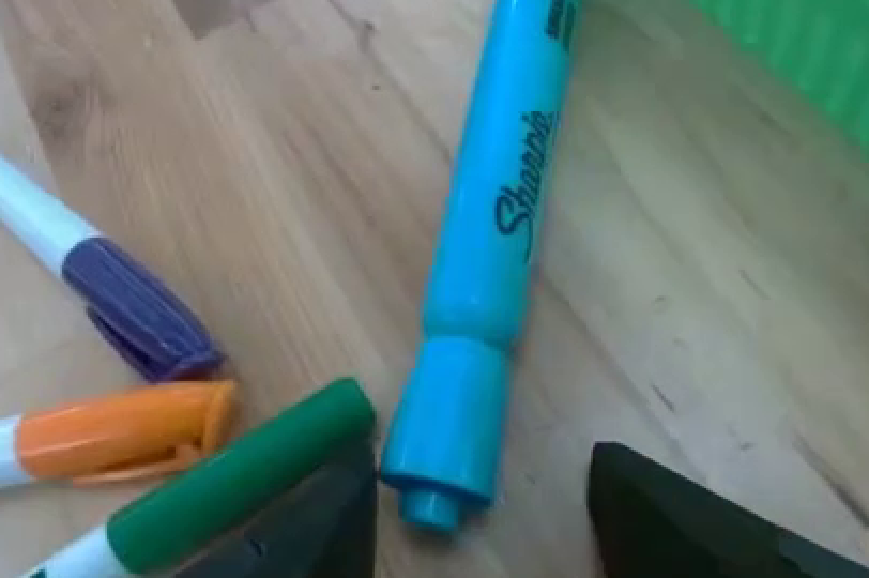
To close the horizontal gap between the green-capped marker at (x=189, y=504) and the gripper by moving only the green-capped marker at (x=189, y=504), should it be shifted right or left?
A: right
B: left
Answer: A
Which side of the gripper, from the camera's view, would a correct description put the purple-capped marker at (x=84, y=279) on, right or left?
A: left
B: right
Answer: A
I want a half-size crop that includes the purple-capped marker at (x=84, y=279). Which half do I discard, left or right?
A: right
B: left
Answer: A
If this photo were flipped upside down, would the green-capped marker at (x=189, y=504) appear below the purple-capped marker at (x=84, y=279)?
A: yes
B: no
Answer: B
